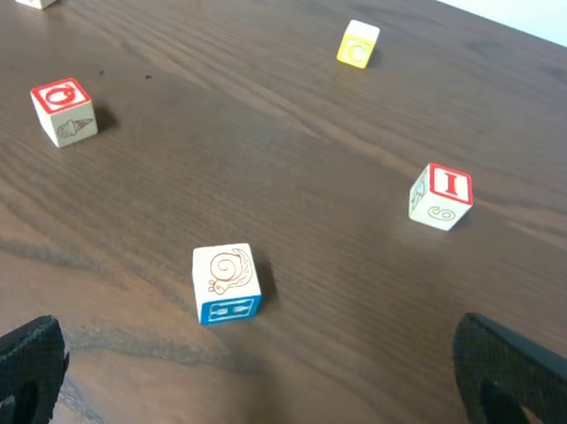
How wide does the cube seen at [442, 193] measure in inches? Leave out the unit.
1.6

